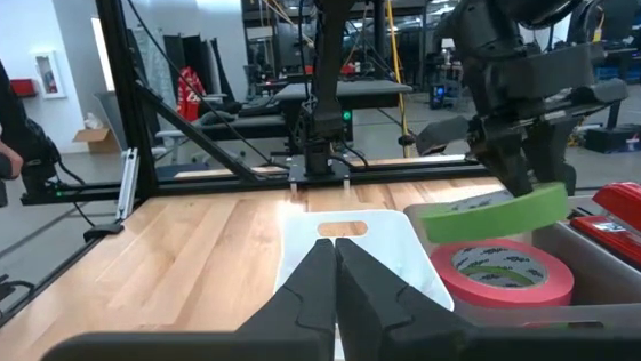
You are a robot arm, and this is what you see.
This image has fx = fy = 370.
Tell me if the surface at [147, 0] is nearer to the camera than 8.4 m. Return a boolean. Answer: True
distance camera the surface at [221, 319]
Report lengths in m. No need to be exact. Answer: 0.4 m
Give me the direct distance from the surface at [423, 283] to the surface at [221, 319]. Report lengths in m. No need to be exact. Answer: 0.2 m
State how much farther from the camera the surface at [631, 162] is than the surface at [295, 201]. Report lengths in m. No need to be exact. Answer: 2.7 m
